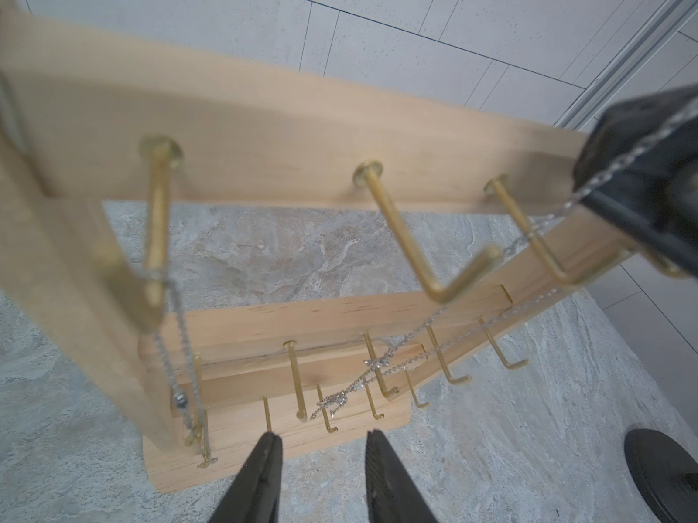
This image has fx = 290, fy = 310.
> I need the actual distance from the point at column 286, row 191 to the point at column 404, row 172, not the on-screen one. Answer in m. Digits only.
0.026
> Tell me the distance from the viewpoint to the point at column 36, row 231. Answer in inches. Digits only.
1.9
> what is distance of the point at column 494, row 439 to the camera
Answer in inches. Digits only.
13.1
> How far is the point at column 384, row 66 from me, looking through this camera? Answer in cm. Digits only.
46.3
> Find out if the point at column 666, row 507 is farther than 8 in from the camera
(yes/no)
Yes
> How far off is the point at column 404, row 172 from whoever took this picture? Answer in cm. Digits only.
6.6
